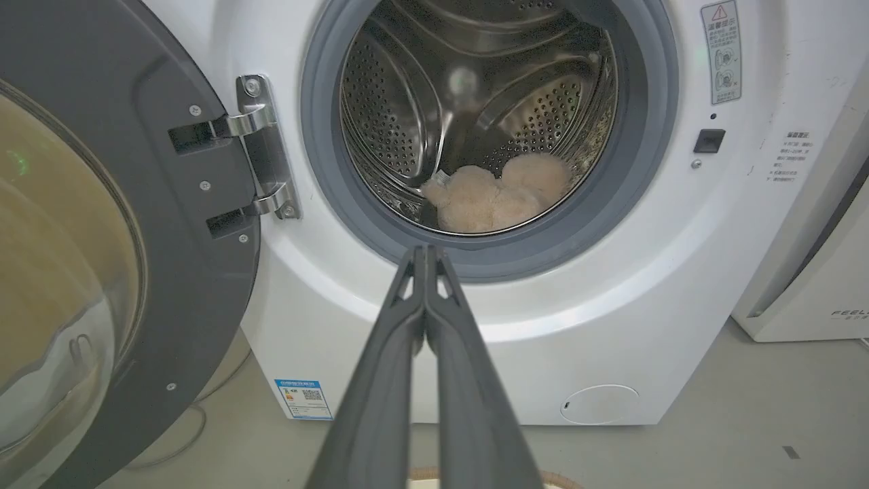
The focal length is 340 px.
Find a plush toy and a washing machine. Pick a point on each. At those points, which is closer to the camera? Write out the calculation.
Plush toy: at (484, 204), depth ≈ 55.3 cm
Washing machine: at (231, 134), depth ≈ 27.9 cm
Depths: 27.9 < 55.3
Answer: washing machine
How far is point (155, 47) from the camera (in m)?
0.217
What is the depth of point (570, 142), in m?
0.671
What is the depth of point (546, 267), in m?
0.383
